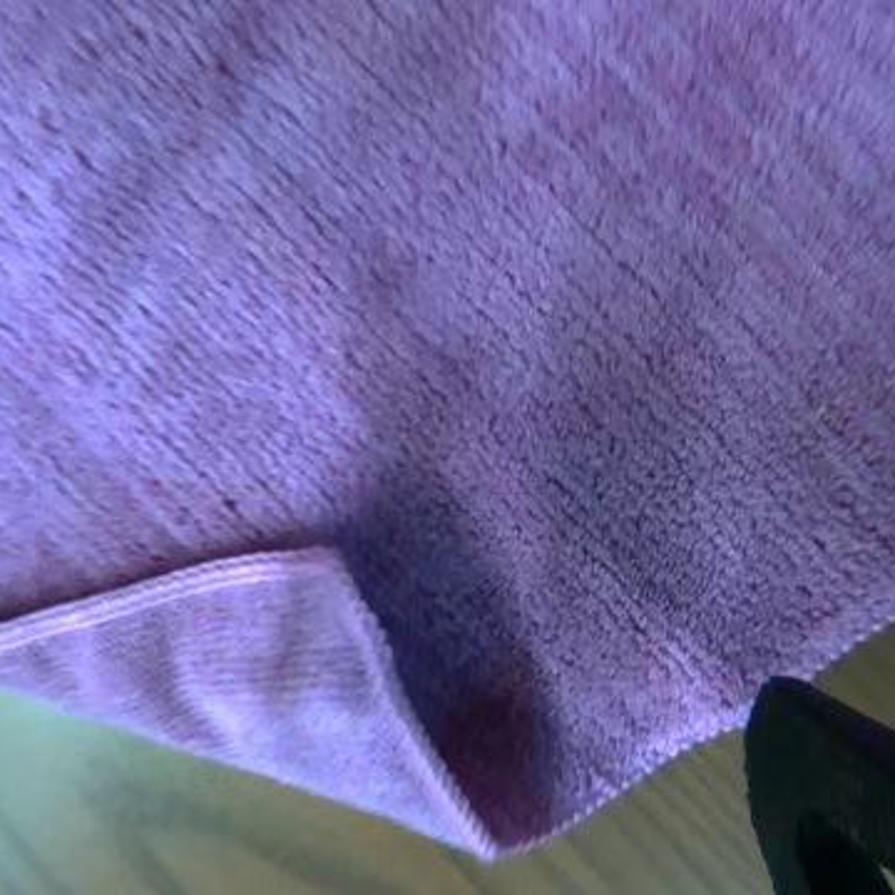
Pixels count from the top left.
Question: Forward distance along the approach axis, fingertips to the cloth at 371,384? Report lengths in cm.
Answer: 7.0 cm.

